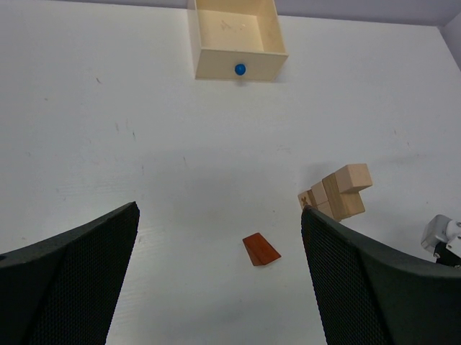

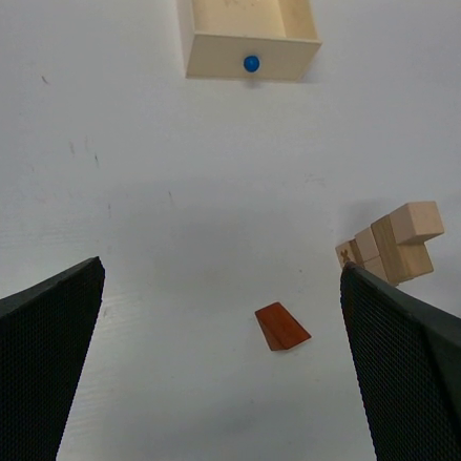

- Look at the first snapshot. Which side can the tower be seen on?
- Right.
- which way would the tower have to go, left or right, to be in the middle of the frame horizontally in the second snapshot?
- Left.
